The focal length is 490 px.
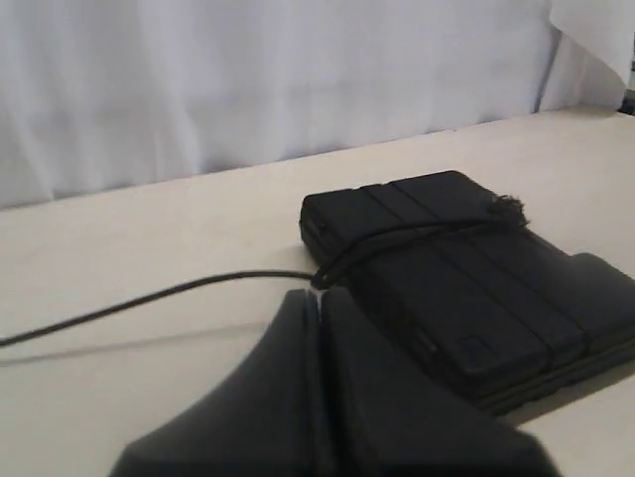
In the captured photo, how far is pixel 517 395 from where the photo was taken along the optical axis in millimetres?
329

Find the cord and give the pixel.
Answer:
(178,289)

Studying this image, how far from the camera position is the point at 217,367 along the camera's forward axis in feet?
1.265

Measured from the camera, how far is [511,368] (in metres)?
0.314

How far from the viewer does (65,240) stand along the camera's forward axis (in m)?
0.549

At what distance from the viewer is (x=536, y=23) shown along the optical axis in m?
0.946

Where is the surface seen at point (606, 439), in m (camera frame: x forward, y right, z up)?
(0.335, 0.198, -0.152)

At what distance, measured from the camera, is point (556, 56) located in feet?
3.354

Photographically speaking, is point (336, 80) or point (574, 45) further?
point (574, 45)

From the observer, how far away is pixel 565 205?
66.5 cm

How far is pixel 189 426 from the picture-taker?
0.064m

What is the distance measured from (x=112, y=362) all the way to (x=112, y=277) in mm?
123

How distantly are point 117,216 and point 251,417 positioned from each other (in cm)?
58.6

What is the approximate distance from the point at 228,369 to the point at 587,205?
53.7 centimetres

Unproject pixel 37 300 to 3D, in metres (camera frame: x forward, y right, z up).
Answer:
(0.455, -0.257, -0.078)

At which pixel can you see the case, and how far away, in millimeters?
(477, 269), 397 millimeters

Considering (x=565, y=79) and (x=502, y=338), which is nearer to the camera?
(x=502, y=338)

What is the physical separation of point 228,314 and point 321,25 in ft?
1.537
